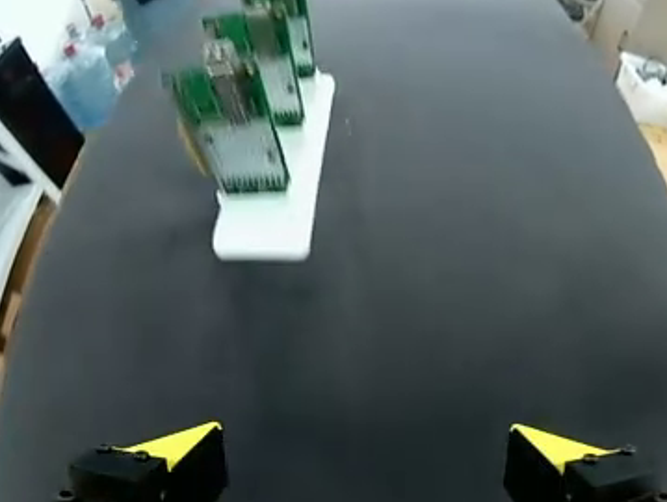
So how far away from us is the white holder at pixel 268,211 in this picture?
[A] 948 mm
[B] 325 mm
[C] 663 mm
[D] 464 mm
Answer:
B
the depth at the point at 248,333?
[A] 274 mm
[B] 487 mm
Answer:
A
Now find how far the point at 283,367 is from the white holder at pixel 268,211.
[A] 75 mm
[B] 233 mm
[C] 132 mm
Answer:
C
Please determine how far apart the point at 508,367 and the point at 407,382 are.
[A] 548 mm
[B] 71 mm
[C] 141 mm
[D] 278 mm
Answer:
B
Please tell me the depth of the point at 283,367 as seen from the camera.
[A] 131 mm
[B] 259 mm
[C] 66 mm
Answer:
B
